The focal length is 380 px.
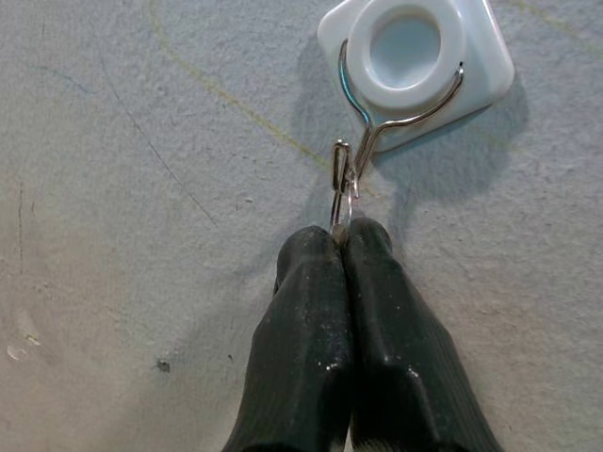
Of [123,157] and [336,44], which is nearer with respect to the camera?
[336,44]

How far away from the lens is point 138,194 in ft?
0.524

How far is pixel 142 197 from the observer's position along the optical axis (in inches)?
6.26

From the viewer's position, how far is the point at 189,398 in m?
0.173

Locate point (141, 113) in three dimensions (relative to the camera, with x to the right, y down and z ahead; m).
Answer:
(-0.062, -0.042, 0.149)

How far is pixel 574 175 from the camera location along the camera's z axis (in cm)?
9.6

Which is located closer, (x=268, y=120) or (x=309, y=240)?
(x=309, y=240)

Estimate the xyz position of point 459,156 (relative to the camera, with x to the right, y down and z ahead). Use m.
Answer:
(0.045, -0.018, 0.107)

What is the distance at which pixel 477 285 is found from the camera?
113 mm

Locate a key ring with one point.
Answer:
(341, 192)

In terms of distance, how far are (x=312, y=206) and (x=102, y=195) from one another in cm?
10.3

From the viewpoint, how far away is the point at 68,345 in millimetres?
209

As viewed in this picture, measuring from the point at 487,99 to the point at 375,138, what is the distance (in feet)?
0.100

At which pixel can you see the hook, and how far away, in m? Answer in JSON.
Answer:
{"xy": [414, 59], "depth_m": 0.099}

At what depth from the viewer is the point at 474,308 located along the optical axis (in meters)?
0.115

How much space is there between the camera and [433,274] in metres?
0.118

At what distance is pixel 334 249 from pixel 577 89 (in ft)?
0.230

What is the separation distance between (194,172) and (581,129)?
120 millimetres

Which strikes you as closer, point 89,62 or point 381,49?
point 381,49
